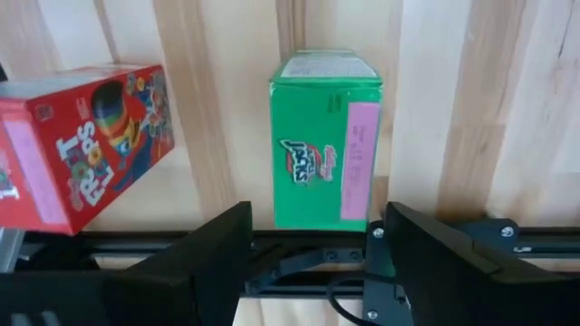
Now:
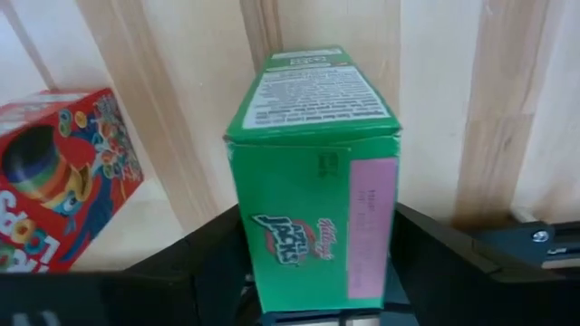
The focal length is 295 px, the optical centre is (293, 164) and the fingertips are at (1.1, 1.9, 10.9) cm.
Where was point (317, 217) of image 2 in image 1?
[324, 143]
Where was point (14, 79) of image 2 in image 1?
[89, 50]
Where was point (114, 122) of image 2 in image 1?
[161, 93]
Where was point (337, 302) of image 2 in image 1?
[332, 221]
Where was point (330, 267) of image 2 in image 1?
[329, 188]
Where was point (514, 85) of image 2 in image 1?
[489, 100]
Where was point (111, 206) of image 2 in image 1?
[150, 159]
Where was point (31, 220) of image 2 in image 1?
[101, 149]
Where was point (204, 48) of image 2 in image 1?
[243, 40]
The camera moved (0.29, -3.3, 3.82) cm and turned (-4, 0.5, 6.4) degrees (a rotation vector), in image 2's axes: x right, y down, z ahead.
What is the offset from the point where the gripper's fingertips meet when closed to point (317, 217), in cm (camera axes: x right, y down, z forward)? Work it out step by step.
Same point in image 1: (324, 143)
Lens distortion: small
Without the rotation = (324, 143) rotated by (4, -0.5, -6.4) degrees = (318, 119)
Disparity in y = 119 − 217 = -98 px
Pixels from centre = 119 − 164 = -45 px
Depth = (focal length × move down − pixels from centre × move ahead) / disparity = (295 × (-3.3) − (-45) × 3.82) / (-98) = (-973.5 − (-171.9)) / (-98) = -801.6 / (-98) = 8.2 cm
Right of the camera = (x − centre x) × depth / focal length = (317 − 293) × 8.2 / 295 = 0.7 cm
Down from the camera = (y − centre y) × depth / focal length = (217 − 164) × 8.2 / 295 = 1.5 cm
Offset = (right, down, depth) − fingertips = (0.7, 1.5, 8.2) − (1.1, 1.9, 10.9) = (-0.4, -0.4, -2.7) cm
If I closed now, would that point be between the fingertips? maybe
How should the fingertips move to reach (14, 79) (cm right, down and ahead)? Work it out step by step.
Same point in image 1: (89, 50)
Lens distortion: small
Without the rotation = (89, 50) rotated by (4, -0.5, -6.4) degrees = (66, 50)
Disparity in x = 66 − 14 = 52 px
Pixels from centre = 66 − 293 = -227 px
Depth = (focal length × move right − pixels from centre × move ahead) / disparity = (295 × 0.29 − (-227) × 3.82) / 52 = (85.55 − (-867.14)) / 52 = 952.69 / 52 = 18.3 cm
Right of the camera ≈ -17.6 cm
Down from the camera ≈ -5.4 cm
Offset = (right, down, depth) − fingertips = (-17.6, -5.4, 18.3) − (1.1, 1.9, 10.9) = (-18.7, -7.3, 7.4) cm
If I closed now, would that point be between the fingertips? no
